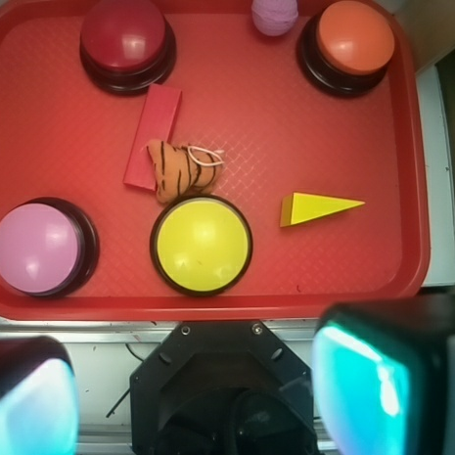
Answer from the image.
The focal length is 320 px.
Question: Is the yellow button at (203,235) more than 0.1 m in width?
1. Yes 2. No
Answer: 2.

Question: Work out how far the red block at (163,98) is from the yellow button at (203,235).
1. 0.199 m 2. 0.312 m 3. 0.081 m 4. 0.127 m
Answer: 4.

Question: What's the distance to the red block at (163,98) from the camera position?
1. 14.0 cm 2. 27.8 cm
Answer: 2.

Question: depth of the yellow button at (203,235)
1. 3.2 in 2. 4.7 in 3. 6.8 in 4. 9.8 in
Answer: 4.

